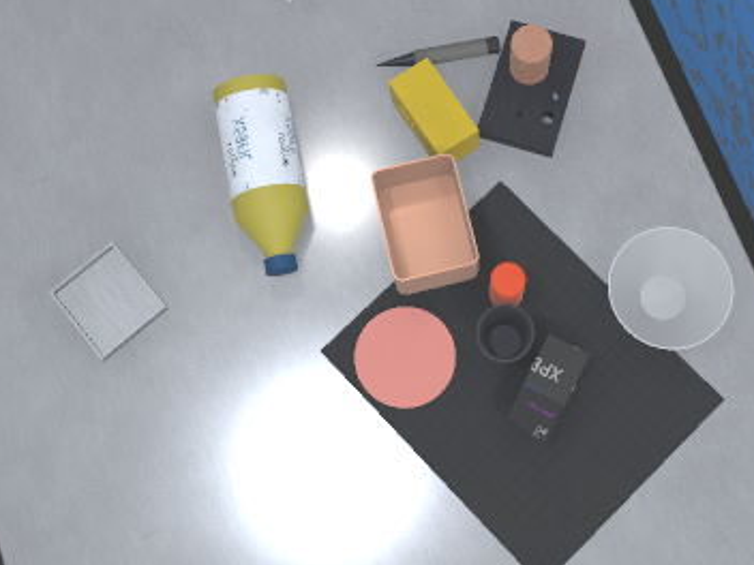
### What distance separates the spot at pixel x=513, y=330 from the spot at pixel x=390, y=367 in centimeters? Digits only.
12

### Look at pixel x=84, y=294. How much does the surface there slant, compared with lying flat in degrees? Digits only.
0

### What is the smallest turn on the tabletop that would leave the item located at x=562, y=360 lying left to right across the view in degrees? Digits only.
62

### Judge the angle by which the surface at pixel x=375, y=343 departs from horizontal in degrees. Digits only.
0

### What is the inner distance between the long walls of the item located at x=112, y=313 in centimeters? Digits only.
7

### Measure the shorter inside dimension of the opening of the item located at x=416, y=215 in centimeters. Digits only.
8

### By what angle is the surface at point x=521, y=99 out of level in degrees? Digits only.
0

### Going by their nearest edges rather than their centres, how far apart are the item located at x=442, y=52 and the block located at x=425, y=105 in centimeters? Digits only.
1

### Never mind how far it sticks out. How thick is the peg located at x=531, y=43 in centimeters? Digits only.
4

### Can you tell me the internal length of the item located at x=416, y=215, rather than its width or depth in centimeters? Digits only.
10

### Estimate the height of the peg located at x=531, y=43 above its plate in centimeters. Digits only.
6

